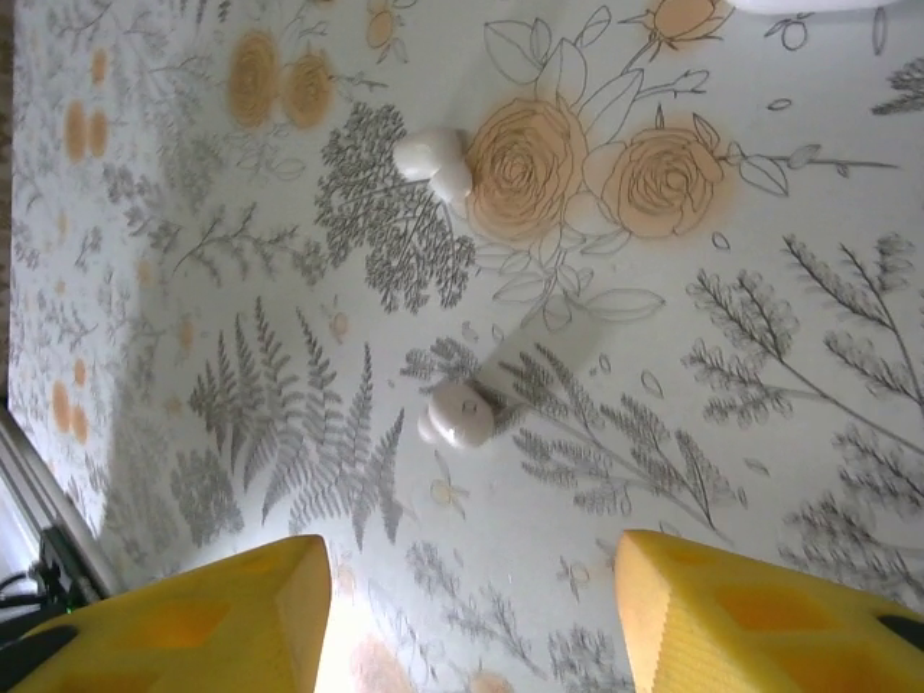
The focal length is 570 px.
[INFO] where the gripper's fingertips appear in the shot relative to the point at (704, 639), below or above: above
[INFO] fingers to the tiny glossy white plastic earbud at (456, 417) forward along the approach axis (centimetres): 7
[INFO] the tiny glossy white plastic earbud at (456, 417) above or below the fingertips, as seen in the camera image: above
